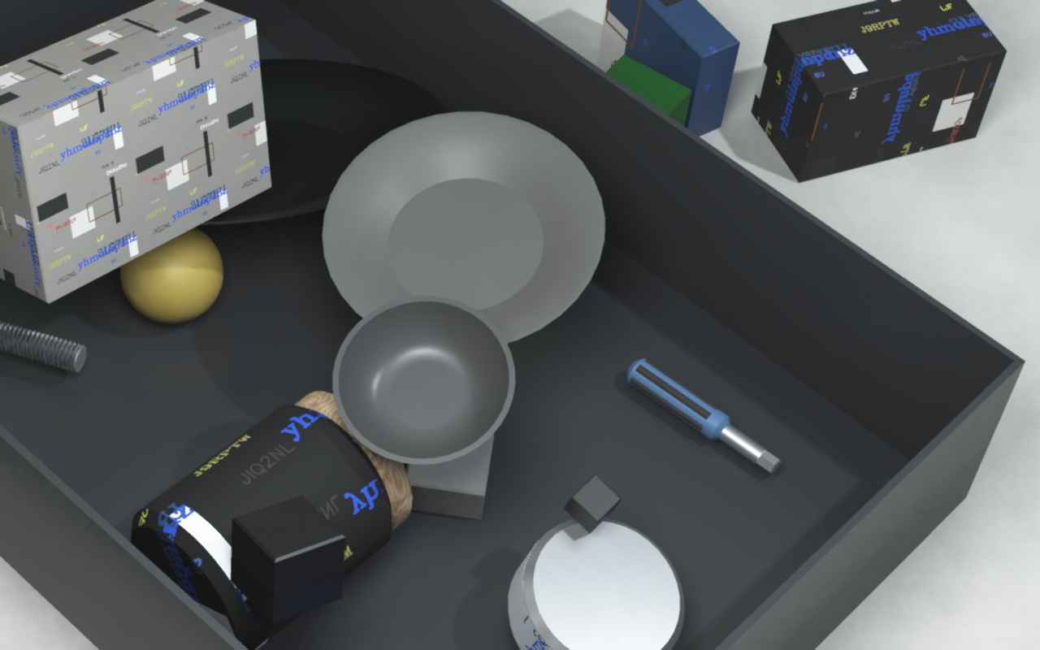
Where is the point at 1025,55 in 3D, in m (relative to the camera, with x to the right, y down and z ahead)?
(0.337, -0.180, 1.406)

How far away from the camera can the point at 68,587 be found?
103.3cm

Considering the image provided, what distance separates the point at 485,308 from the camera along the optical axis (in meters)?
1.104

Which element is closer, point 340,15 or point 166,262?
point 166,262

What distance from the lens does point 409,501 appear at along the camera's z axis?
3.486 ft

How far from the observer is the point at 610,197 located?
1.234 m

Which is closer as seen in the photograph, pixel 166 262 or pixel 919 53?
pixel 166 262

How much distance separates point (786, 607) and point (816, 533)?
0.156 metres

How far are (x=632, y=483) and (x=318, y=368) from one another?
18.6 cm

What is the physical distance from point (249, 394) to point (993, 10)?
1.966 feet

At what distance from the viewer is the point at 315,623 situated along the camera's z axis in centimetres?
106.9

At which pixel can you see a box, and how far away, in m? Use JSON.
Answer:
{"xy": [676, 50], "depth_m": 1.287}

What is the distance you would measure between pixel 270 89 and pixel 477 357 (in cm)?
31.9

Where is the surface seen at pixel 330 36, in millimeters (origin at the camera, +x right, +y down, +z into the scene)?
(-121, -184, 1349)

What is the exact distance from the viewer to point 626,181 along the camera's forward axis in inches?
47.82

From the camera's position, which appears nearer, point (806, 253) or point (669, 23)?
point (806, 253)

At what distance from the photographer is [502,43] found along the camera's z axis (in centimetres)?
122.6

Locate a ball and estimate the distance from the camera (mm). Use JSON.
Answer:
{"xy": [175, 279], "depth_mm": 1146}

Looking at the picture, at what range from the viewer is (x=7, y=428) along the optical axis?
112.9cm
